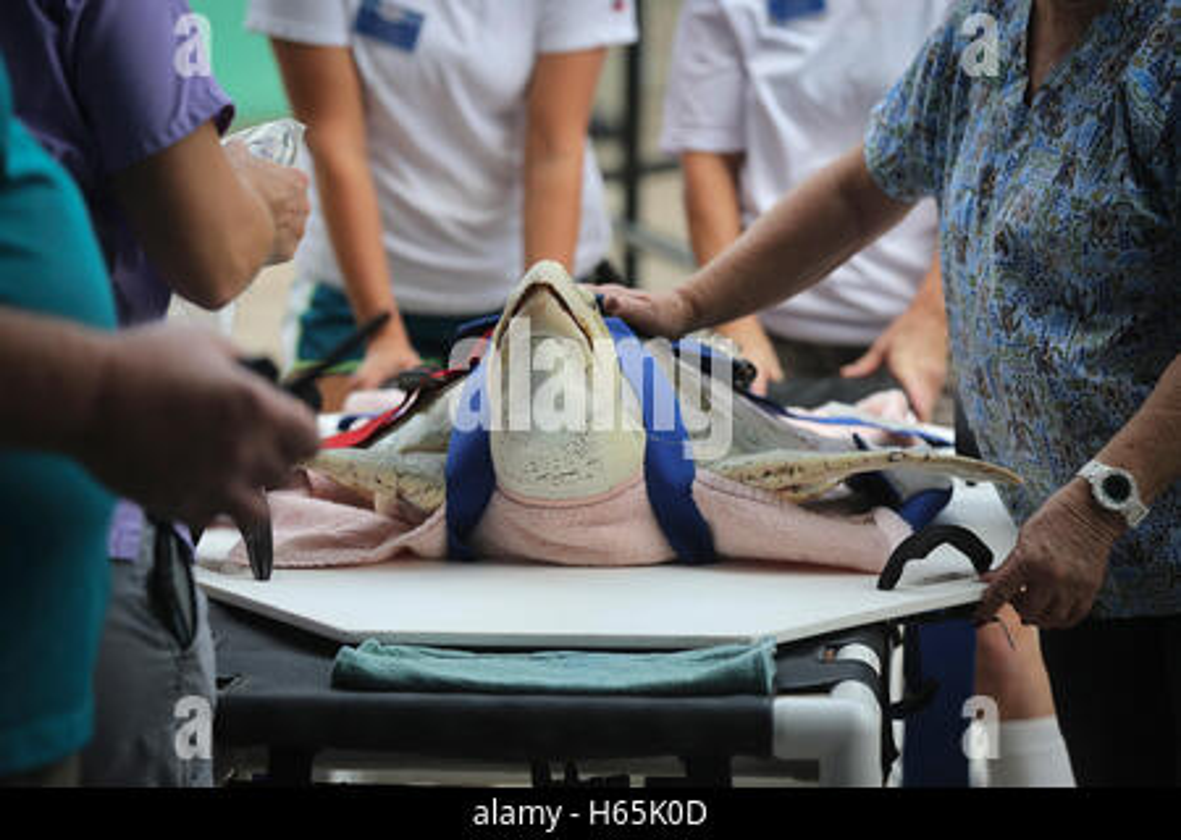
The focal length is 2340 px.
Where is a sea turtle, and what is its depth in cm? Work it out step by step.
Location: (607, 421)
Endpoints: (313, 458), (1016, 479)
Size in pixels = √((1016 - 313)² + (479 - 458)²) = 703 px
Physical size ≈ 66.5 cm
Distance = focal length · physical size / size in pixels = 2340 · 66.5 / 703 = 221.4 cm
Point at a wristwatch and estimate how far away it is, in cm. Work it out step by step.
Location: (1116, 492)
Endpoints: (1087, 463), (1142, 518)
Size in pixels = √((1142 - 1087)² + (518 - 463)²) = 78 px
Physical size ≈ 6.7 cm
Distance = focal length · physical size / size in pixels = 2340 · 6.7 / 78 = 201.0 cm
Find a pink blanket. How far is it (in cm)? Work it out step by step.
Location: (578, 531)
Endpoints: (237, 547), (909, 531)
Size in pixels = √((909 - 237)² + (547 - 531)²) = 672 px
Physical size ≈ 64.0 cm
Distance = focal length · physical size / size in pixels = 2340 · 64.0 / 672 = 222.9 cm
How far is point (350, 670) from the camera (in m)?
1.89
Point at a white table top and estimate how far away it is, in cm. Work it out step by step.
Location: (599, 594)
Endpoints: (213, 594), (977, 586)
Size in pixels = √((977 - 213)² + (594 - 586)²) = 764 px
Physical size ≈ 68.7 cm
Distance = focal length · physical size / size in pixels = 2340 · 68.7 / 764 = 210.4 cm
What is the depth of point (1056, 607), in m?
2.07
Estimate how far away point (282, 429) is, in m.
1.47
